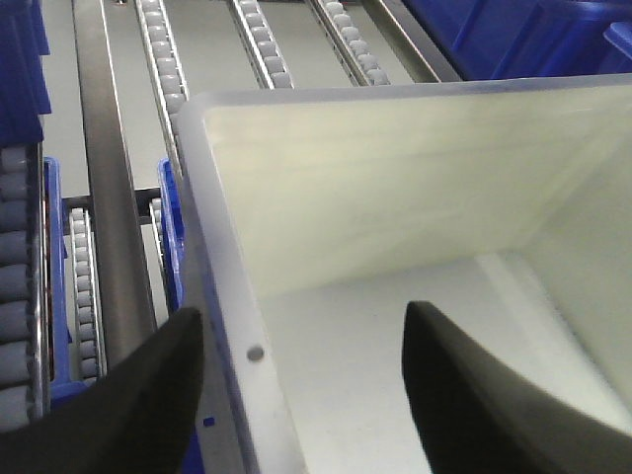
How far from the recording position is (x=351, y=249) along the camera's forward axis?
1.384 feet

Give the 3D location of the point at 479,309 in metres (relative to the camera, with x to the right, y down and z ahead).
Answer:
(0.170, 0.092, 0.477)

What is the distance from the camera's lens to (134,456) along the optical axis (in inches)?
2.82

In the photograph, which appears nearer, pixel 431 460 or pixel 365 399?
pixel 431 460

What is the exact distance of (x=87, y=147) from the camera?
0.466 m

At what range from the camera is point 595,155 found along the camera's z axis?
415 mm

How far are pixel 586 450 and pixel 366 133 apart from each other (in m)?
0.258

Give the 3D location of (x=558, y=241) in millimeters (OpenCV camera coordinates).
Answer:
(250, 26, 484)

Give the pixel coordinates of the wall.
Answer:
[232, 327]

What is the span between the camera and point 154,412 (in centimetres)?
8.1

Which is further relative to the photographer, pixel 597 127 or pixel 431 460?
pixel 597 127

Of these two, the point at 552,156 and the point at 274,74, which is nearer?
the point at 552,156

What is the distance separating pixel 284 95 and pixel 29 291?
0.993 ft

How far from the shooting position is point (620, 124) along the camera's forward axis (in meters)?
0.394

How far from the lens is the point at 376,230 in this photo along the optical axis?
0.409 metres

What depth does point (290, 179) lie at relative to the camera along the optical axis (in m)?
0.309

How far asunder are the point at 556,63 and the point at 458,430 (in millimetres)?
595
